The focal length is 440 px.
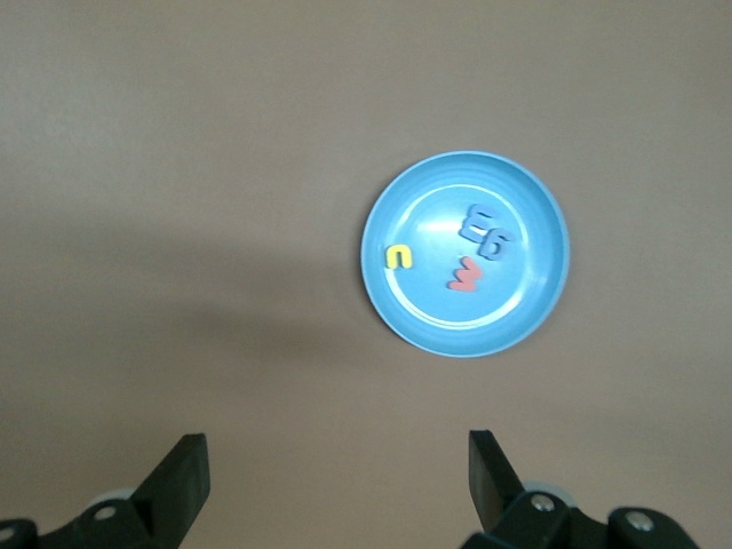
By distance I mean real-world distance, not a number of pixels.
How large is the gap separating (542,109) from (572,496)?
1.319 ft

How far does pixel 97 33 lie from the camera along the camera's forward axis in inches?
16.36

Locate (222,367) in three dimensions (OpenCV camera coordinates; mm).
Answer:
(-149, 93, 450)

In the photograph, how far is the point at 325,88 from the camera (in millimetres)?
424

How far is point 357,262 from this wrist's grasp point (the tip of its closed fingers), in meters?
0.29

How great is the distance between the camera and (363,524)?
47.0 cm

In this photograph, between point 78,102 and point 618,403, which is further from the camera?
point 618,403

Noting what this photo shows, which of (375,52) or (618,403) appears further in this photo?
(618,403)

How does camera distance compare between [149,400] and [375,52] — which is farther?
[149,400]

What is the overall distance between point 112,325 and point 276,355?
16.8 cm

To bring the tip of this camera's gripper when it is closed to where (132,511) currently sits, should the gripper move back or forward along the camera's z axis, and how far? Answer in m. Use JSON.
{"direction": "back", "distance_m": 0.060}

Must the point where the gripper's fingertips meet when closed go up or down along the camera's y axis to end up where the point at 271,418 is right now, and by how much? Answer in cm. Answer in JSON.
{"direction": "down", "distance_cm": 8.7}

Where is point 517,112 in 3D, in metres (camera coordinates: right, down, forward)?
(0.145, -0.159, 0.429)

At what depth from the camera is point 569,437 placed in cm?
46.2

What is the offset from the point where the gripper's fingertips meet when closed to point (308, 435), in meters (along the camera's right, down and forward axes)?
(-0.052, 0.105, 0.295)

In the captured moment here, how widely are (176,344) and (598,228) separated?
44.1 cm

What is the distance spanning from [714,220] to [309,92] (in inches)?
16.62

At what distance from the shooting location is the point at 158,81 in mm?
421

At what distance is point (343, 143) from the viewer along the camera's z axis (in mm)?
429

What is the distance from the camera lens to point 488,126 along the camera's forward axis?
0.43m

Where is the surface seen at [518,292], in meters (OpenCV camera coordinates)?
(0.149, 0.016, 0.437)

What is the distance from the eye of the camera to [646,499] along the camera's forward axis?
47.0 cm

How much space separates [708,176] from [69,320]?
65.7 centimetres

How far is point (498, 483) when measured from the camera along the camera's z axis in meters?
0.12

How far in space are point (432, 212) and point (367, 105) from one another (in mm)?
120
